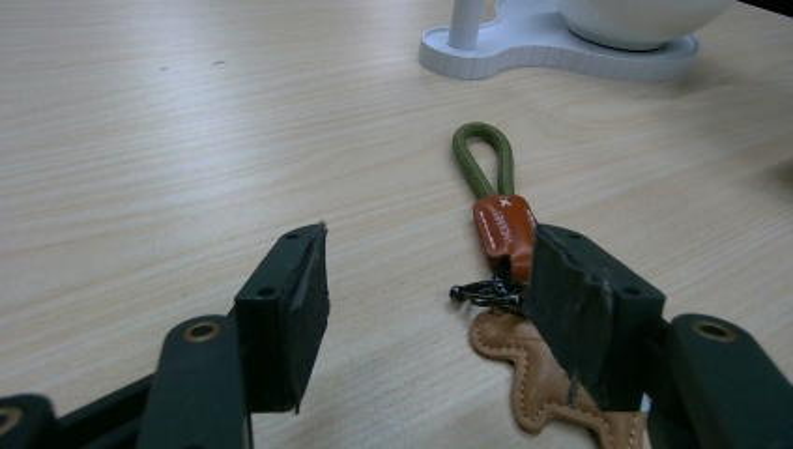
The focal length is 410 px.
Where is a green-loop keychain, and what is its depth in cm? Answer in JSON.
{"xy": [505, 219], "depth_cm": 16.1}
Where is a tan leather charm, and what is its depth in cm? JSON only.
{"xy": [505, 335], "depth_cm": 13.2}
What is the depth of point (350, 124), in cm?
22.3
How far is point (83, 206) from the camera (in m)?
0.16
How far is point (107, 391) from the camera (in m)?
0.11
